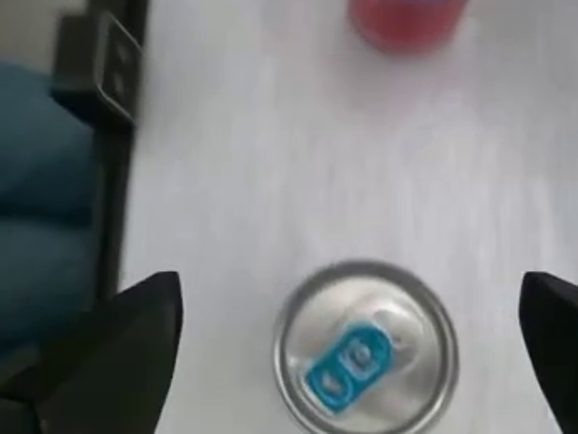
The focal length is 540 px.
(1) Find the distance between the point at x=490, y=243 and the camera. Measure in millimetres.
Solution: Its depth is about 285 millimetres.
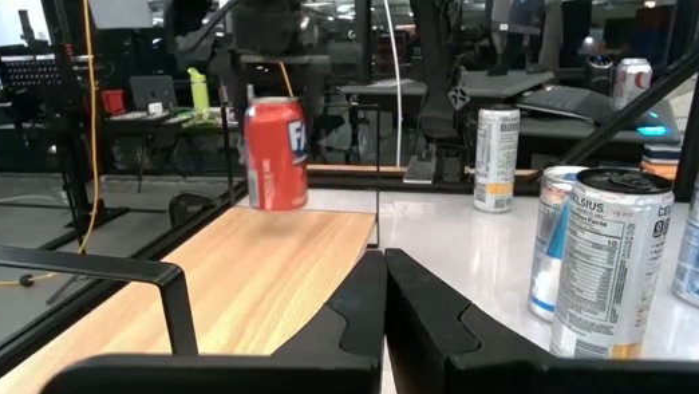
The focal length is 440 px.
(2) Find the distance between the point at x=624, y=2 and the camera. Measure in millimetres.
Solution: Its depth is about 3256 millimetres.
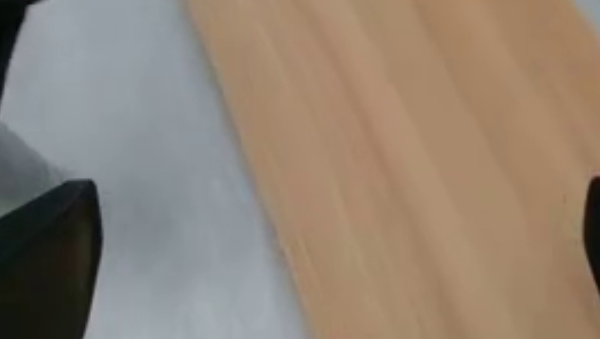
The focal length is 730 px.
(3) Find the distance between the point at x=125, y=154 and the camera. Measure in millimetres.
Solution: Its depth is about 446 millimetres.
